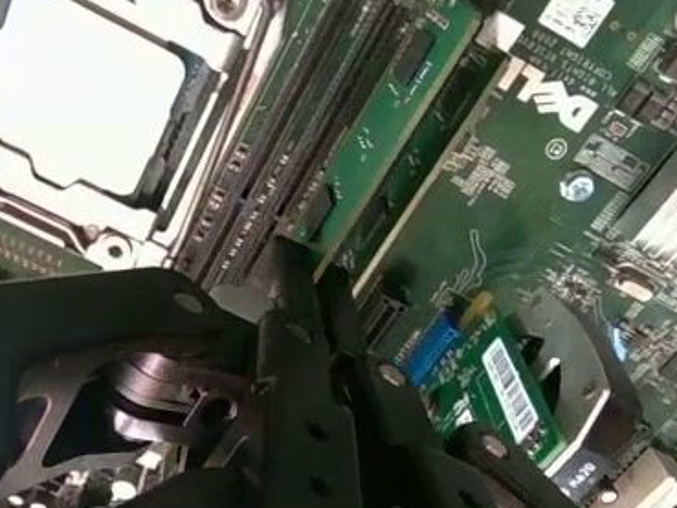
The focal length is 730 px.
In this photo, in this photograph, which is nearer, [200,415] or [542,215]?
[200,415]

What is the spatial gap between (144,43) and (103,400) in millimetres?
96

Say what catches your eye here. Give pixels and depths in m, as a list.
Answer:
- CPU socket (77, 63): 0.170 m
- green stick (399, 98): 0.169 m

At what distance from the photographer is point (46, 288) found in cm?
9.9

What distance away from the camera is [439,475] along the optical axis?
0.10 meters

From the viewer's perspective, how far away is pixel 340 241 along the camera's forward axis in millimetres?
168

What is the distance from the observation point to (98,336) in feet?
0.32

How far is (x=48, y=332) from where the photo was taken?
0.09m

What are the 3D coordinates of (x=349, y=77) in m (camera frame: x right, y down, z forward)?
(0.002, -0.042, 0.179)

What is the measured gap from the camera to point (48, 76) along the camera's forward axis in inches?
6.73

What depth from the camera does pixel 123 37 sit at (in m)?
0.17

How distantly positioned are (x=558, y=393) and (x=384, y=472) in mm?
62

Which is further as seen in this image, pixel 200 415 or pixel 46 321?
pixel 200 415

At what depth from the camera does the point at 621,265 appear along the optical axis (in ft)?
0.67

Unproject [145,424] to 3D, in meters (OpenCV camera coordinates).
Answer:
(-0.030, 0.026, 0.108)

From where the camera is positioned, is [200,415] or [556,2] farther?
[556,2]

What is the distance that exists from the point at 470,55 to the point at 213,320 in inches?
3.49
